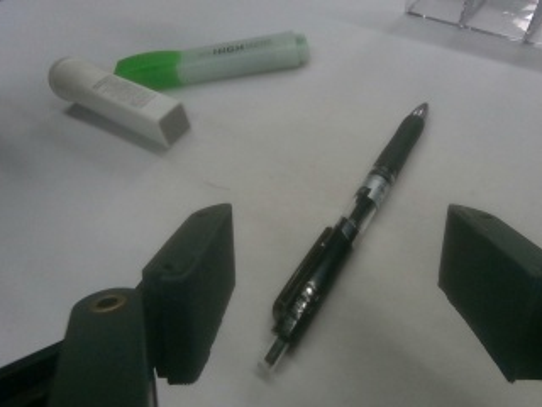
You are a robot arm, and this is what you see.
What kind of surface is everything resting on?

Everything is resting on a plain, white or pale grey flat surface.

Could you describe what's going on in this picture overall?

A black pen lies diagonally between the dark fingers of a gripper. Behind it are a green-and-white highlighter and a small white block-like object with a rounded end, and part of a clear plastic item shows in the top right corner.

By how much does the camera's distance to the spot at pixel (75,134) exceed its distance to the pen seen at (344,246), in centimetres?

8 centimeters

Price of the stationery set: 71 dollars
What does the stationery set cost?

71 dollars

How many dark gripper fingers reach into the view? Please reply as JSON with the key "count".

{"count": 2}

